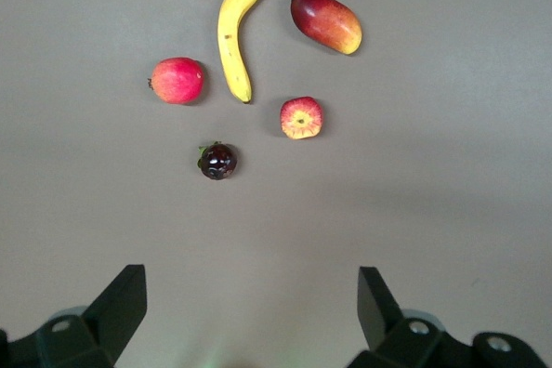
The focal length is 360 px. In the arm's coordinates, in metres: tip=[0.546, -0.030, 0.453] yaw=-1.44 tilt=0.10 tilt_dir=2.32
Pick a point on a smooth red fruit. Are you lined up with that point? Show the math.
Smooth red fruit: pixel (178, 80)
Going straight down, the gripper lands at: (289, 146)
Offset right in the image ~ -0.162 m
Offset up in the image ~ 0.113 m
Image right, in the arm's axes = (cos(yaw), sin(yaw)) = (cos(-1.44), sin(-1.44)) = (0.130, -0.991)
Image up, in the arm's axes = (-sin(yaw), cos(yaw)) = (0.991, 0.130)
Move = offset right * image right + offset up * image up = -0.162 * (0.130, -0.991) + 0.113 * (0.991, 0.130) = (0.091, 0.175) m
New position = tip + move = (0.546, -0.030) + (0.091, 0.175) = (0.637, 0.145) m
Length of the move = sqrt(0.091**2 + 0.175**2) = 0.197 m
Lined up (within 0.02 m)? 0.197 >= 0.02, so no
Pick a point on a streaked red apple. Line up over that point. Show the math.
Streaked red apple: pixel (302, 119)
Going straight down, the gripper lands at: (289, 146)
Offset right in the image ~ 0.023 m
Offset up in the image ~ 0.050 m
Image right, in the arm's axes = (cos(yaw), sin(yaw)) = (cos(-1.44), sin(-1.44)) = (0.130, -0.991)
Image up, in the arm's axes = (-sin(yaw), cos(yaw)) = (0.991, 0.130)
Move = offset right * image right + offset up * image up = 0.023 * (0.130, -0.991) + 0.050 * (0.991, 0.130) = (0.053, -0.016) m
New position = tip + move = (0.546, -0.030) + (0.053, -0.016) = (0.599, -0.046) m
Length of the move = sqrt(0.053**2 + (-0.016)**2) = 0.055 m
Lined up before the move (within 0.02 m)? 0.055 >= 0.02, so no
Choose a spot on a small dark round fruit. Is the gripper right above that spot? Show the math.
Small dark round fruit: pixel (218, 161)
Going straight down, the gripper lands at: (289, 146)
Offset right in the image ~ -0.112 m
Offset up in the image ~ -0.016 m
Image right, in the arm's axes = (cos(yaw), sin(yaw)) = (cos(-1.44), sin(-1.44)) = (0.130, -0.991)
Image up, in the arm's axes = (-sin(yaw), cos(yaw)) = (0.991, 0.130)
Move = offset right * image right + offset up * image up = -0.112 * (0.130, -0.991) + (-0.016) * (0.991, 0.130) = (-0.030, 0.109) m
New position = tip + move = (0.546, -0.030) + (-0.030, 0.109) = (0.516, 0.079) m
Length of the move = sqrt((-0.030)**2 + 0.109**2) = 0.113 m
Lined up (within 0.02 m)? 0.113 >= 0.02, so no
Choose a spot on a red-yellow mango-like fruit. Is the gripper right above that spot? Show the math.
Red-yellow mango-like fruit: pixel (327, 21)
Going straight down, the gripper lands at: (289, 146)
Offset right in the image ~ 0.061 m
Offset up in the image ~ 0.192 m
Image right, in the arm's axes = (cos(yaw), sin(yaw)) = (cos(-1.44), sin(-1.44)) = (0.130, -0.991)
Image up, in the arm's axes = (-sin(yaw), cos(yaw)) = (0.991, 0.130)
Move = offset right * image right + offset up * image up = 0.061 * (0.130, -0.991) + 0.192 * (0.991, 0.130) = (0.198, -0.035) m
New position = tip + move = (0.546, -0.030) + (0.198, -0.035) = (0.744, -0.065) m
Length of the move = sqrt(0.198**2 + (-0.035)**2) = 0.201 m
Lined up (within 0.02 m)? 0.201 >= 0.02, so no
